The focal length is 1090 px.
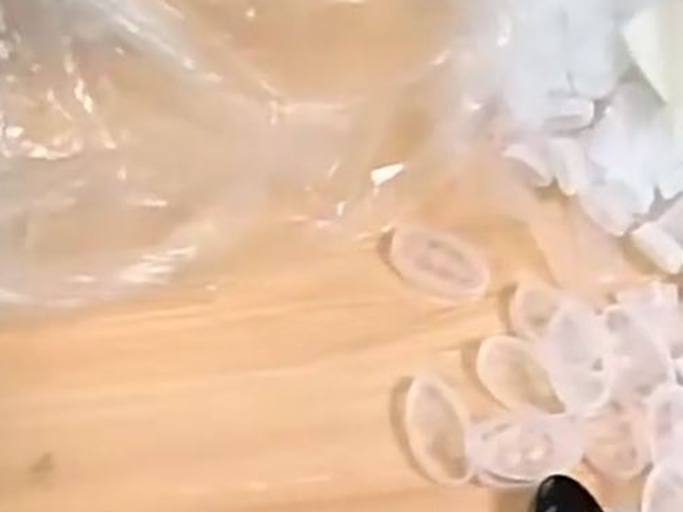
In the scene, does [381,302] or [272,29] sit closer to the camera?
[272,29]

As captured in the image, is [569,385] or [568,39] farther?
[568,39]

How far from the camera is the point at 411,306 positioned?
0.339 metres

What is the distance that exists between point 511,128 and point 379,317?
0.076 metres

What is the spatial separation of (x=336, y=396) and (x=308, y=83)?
0.094 m

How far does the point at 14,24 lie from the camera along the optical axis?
32.3 cm

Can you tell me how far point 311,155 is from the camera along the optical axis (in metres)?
0.319

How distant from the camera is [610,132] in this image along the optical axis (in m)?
0.348

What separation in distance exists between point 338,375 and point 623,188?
0.106 m

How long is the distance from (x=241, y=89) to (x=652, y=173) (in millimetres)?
131

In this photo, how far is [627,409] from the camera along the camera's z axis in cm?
32.4

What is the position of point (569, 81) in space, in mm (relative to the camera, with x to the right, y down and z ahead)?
(73, -56, 354)

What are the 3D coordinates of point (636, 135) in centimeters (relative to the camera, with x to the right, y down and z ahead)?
(9.2, -3.8, 34.6)

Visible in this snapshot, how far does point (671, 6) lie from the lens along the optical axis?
0.343 metres

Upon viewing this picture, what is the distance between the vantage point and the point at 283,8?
304mm

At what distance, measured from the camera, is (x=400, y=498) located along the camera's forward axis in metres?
0.317

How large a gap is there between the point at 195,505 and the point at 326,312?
72mm

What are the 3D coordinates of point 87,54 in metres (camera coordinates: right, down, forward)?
(-0.078, -0.062, 0.333)

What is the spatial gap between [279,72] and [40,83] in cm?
7.4

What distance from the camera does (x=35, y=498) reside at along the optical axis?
1.020ft
